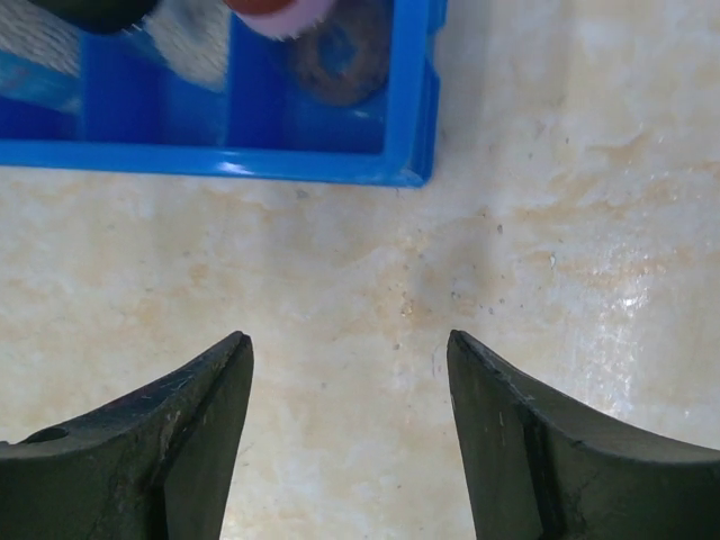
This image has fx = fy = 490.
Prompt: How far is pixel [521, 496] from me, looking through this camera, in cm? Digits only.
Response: 8.4

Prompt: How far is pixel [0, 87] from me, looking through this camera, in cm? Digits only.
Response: 23.6

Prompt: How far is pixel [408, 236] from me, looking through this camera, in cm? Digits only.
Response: 26.4

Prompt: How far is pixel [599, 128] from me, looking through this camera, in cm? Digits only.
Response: 23.2

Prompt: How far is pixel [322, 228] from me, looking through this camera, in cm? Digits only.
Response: 27.8

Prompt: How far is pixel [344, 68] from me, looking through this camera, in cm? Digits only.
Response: 25.6

